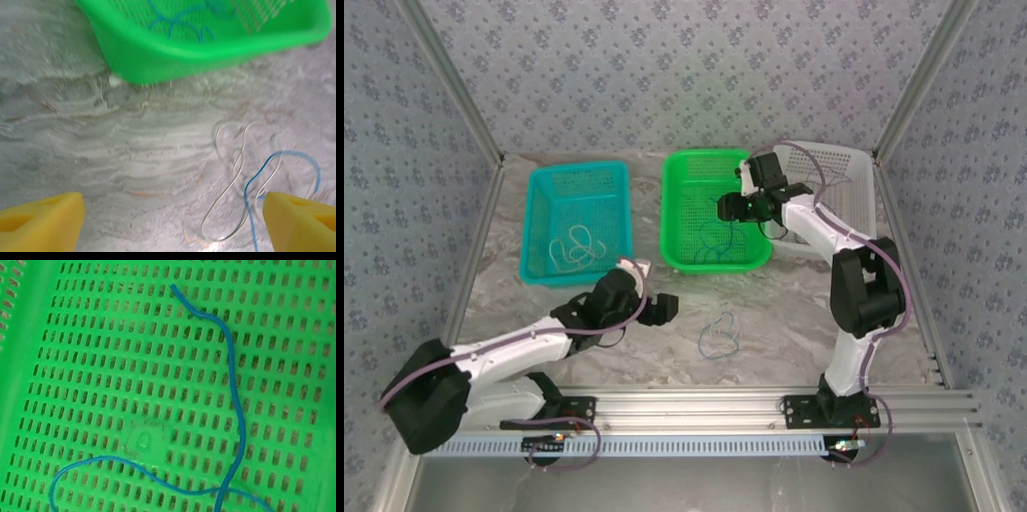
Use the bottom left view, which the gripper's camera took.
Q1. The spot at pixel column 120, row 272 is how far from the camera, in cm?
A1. I'd estimate 24.0 cm.

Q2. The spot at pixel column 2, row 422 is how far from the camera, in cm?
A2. I'd estimate 23.0 cm.

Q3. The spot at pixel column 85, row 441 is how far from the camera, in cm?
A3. I'd estimate 21.9 cm.

